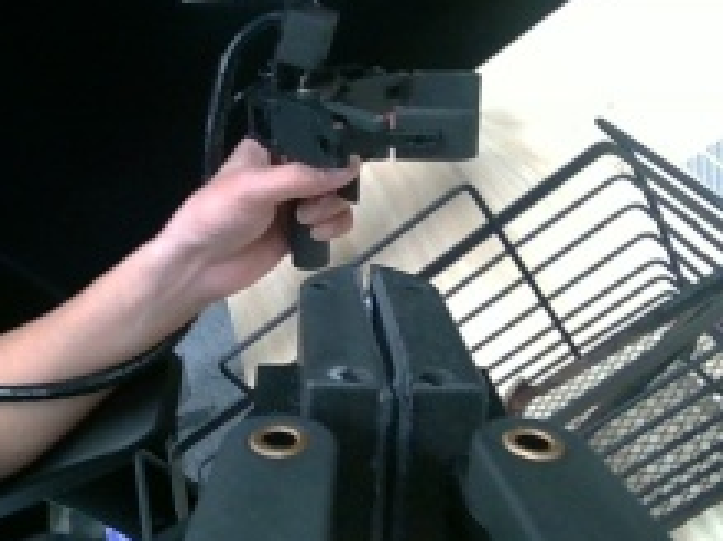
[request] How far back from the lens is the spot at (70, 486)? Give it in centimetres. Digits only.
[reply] 47.5
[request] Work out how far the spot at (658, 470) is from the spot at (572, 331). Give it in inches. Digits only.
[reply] 3.2
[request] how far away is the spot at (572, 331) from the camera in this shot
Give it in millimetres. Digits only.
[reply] 369
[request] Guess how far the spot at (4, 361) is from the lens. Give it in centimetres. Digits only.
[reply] 43.7
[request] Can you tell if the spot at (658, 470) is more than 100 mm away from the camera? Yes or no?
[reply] Yes.
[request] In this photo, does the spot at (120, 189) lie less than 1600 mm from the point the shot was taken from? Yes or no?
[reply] Yes.
